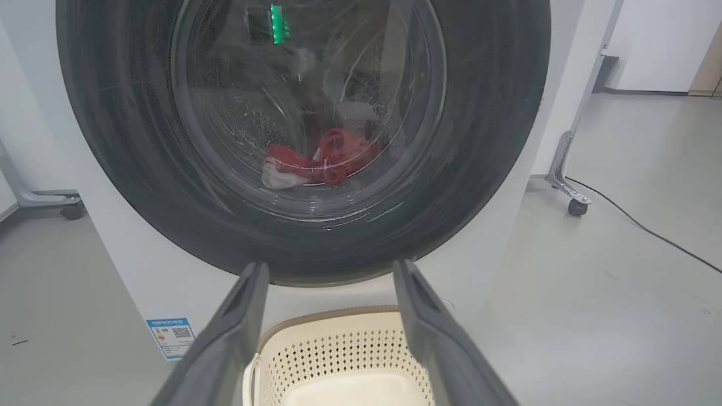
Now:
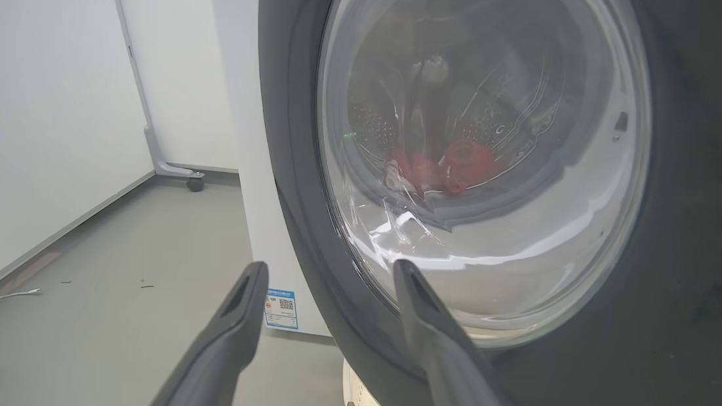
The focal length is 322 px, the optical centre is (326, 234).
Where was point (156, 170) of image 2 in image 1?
[20, 202]
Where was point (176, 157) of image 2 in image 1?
[41, 184]
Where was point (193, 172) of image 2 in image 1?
[66, 198]
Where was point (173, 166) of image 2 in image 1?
[40, 194]
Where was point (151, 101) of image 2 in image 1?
out of view
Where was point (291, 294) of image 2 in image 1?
[184, 321]
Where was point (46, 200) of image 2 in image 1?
out of view
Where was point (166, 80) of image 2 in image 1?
[12, 97]
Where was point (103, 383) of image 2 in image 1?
out of view
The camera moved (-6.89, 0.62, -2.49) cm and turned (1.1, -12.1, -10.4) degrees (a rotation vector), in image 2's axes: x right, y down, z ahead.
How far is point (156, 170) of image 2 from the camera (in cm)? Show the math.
Match in image 1: (20, 202)
Lens distortion: too large to triangulate
Estimated depth ≈ 113.5 cm
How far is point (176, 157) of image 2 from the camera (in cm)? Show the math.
Match in image 1: (41, 184)
Lens distortion: too large to triangulate
Estimated depth ≈ 114.8 cm
